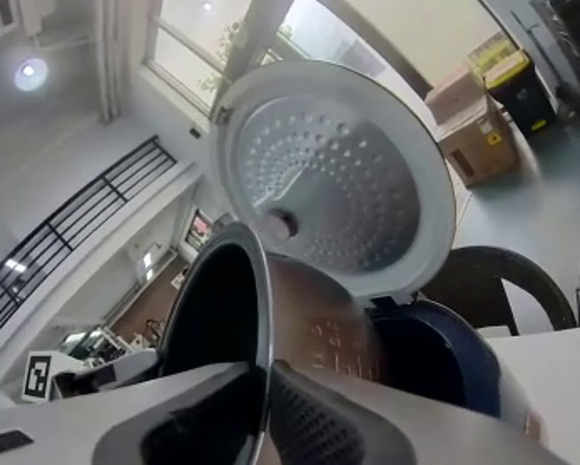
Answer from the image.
**Question:** Which one is closer to the lens, pixel <311, 22> or pixel <467, 91>, in this image? Tell me briefly.
**Answer:** Pixel <467, 91> is in front.

**Question:** Which one is closer to the lens, pixel <57, 87> or pixel <345, 14>, in this image? Tell me briefly.
**Answer:** Pixel <345, 14> is in front.

**Question:** Which one is closer to the lens, pixel <477, 92> or pixel <40, 208>, in this image? Tell me briefly.
**Answer:** Pixel <477, 92> is in front.

**Question:** the depth at pixel <129, 169>? Tell me briefly.
**Answer:** About 5.05 metres.

